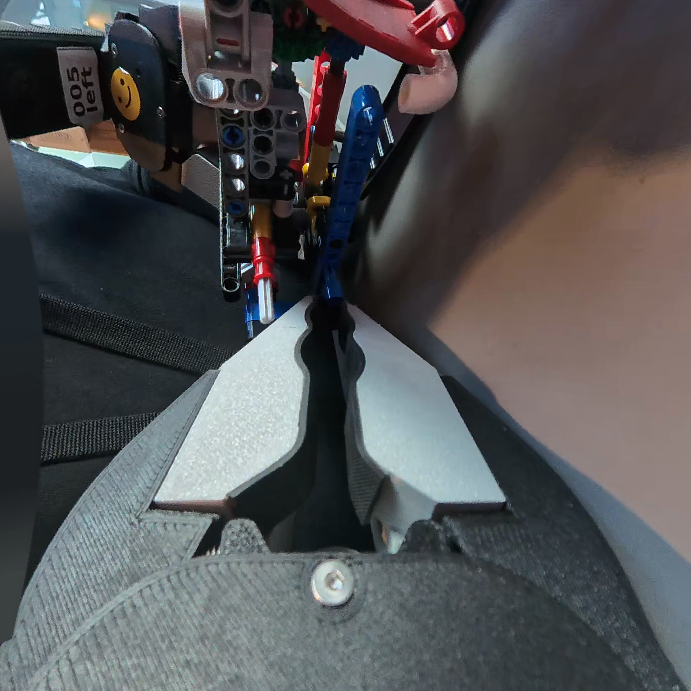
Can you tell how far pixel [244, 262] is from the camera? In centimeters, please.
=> 13.4 centimeters
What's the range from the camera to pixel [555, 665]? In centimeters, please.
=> 4.4 centimeters
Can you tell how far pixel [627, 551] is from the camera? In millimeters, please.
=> 64 millimeters
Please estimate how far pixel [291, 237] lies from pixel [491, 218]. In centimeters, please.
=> 7.4 centimeters
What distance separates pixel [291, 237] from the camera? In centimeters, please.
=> 13.6 centimeters
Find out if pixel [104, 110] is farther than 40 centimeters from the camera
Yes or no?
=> no
